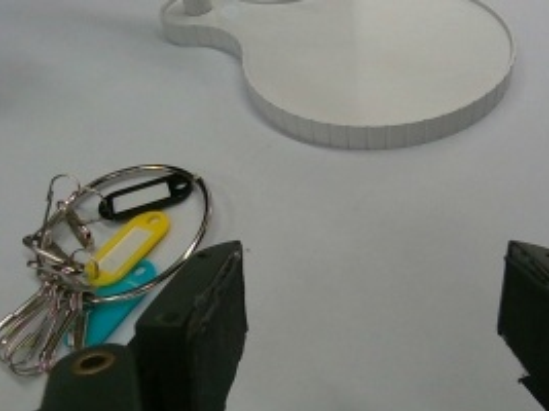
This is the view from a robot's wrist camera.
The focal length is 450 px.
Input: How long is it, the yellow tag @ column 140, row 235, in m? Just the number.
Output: 0.047
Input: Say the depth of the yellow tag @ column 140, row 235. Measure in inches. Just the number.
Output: 8.4
